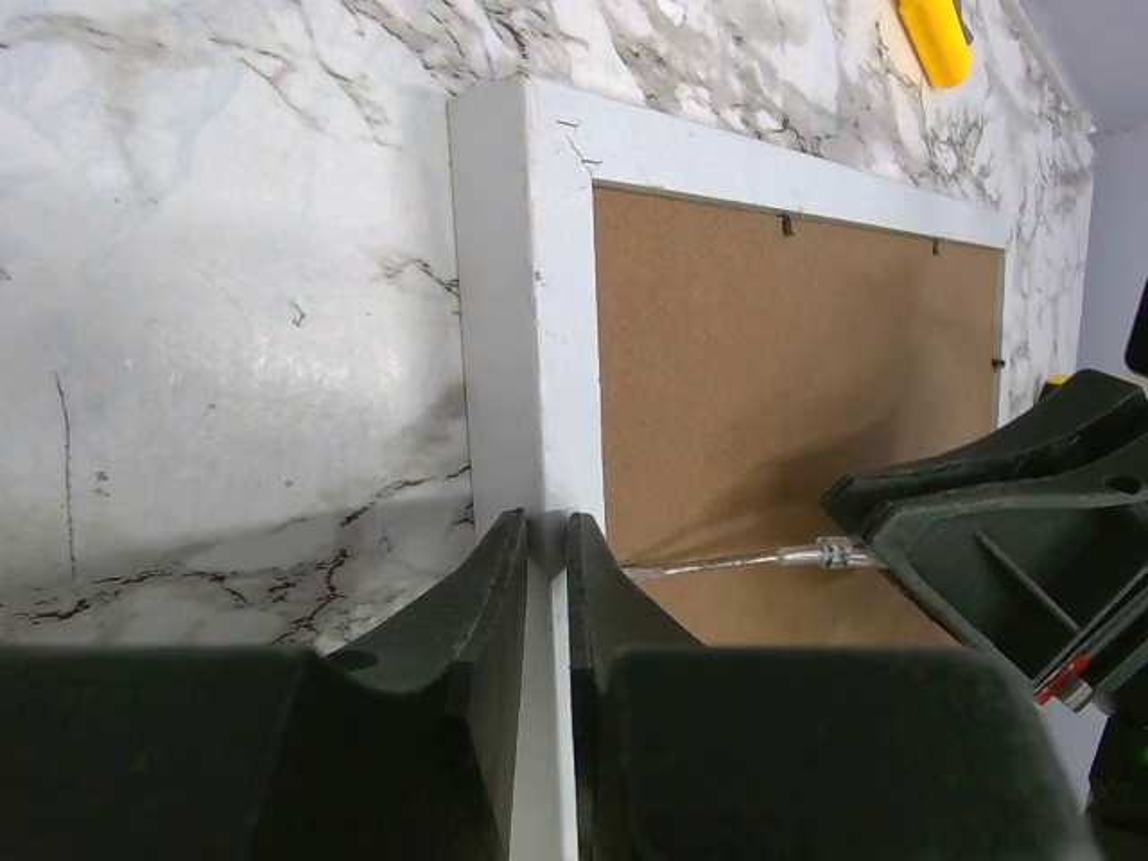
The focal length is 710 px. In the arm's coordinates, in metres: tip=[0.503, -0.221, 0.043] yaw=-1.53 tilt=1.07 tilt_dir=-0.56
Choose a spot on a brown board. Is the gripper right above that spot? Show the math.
Brown board: at (775, 363)
Going straight down, the gripper lands at: (548, 528)
Gap right in the picture ≈ 0.095 m
Gap up in the picture ≈ 0.038 m
Picture right, in the arm's axes = (cos(yaw), sin(yaw)) = (cos(-1.53), sin(-1.53)) = (0.041, -0.999)
Picture up, in the arm's axes = (-sin(yaw), cos(yaw)) = (0.999, 0.041)
Move = gap right · picture right + gap up · picture up = 0.095 · (0.041, -0.999) + 0.038 · (0.999, 0.041) = (0.042, -0.093) m
New position = tip + move = (0.503, -0.221) + (0.042, -0.093) = (0.545, -0.314) m
Length of the move = √(0.042² + (-0.093)²) = 0.102 m
Lined up (within 0.02 m)? 0.102 ≥ 0.02, so no
